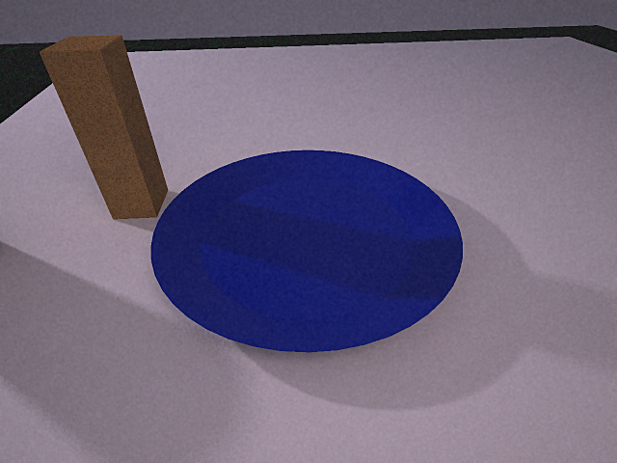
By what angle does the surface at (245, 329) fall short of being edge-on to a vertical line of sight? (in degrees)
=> 64
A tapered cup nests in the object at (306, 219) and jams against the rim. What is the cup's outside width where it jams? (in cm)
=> 26
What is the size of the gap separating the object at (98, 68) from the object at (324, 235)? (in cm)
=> 2
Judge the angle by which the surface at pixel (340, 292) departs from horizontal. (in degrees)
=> 0
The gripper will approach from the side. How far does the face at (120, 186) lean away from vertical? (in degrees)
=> 0
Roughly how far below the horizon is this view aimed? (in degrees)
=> 40
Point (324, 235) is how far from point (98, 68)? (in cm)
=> 22
